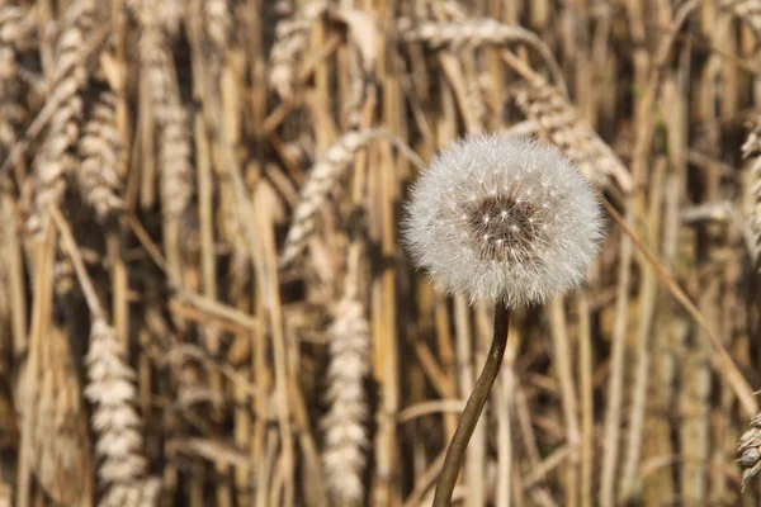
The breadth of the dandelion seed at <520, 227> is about 50mm.
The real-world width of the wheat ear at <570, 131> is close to 13mm.
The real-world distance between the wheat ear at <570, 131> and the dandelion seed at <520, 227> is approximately 111mm.
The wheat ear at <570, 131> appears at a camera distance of 437mm.
